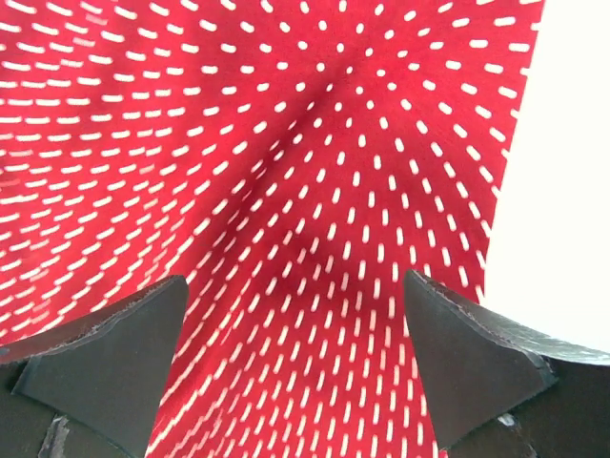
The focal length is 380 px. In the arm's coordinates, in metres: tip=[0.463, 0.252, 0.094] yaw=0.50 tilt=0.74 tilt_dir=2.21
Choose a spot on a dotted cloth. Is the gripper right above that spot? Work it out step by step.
Dotted cloth: at (291, 167)
Spot straight below the gripper: (312, 250)
Error right in the picture ≈ -0.010 m
Error up in the picture ≈ 0.046 m
Picture right, in the arm's axes = (cos(yaw), sin(yaw)) = (cos(0.50), sin(0.50)) = (0.878, 0.479)
Picture up, in the arm's axes = (-sin(yaw), cos(yaw)) = (-0.479, 0.878)
Move = error right × picture right + error up × picture up = -0.010 × (0.878, 0.479) + 0.046 × (-0.479, 0.878) = (-0.031, 0.036) m
Target = tip + move = (0.463, 0.252) + (-0.031, 0.036) = (0.432, 0.288) m
Distance to move = √((-0.031)² + 0.036²) = 0.048 m
Lined up (within 0.02 m)? 0.048 ≥ 0.02, so no
